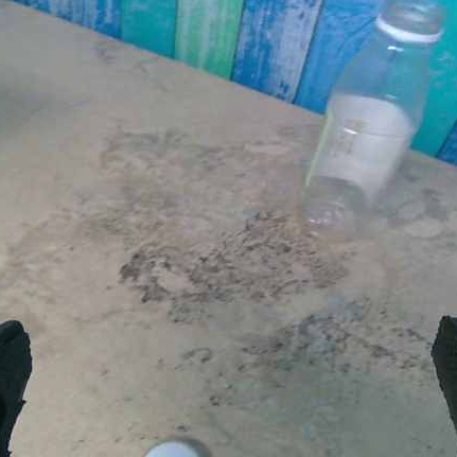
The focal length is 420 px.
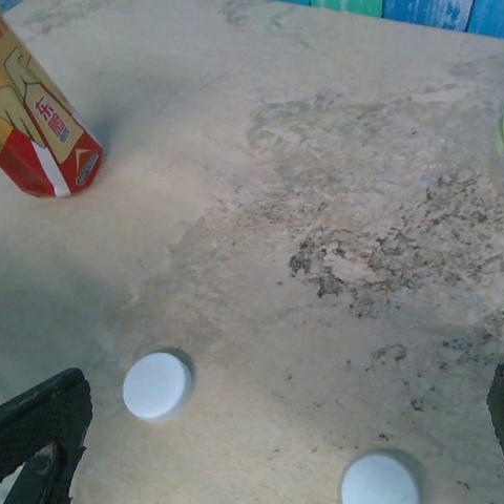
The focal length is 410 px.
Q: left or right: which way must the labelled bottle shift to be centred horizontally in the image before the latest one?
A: left
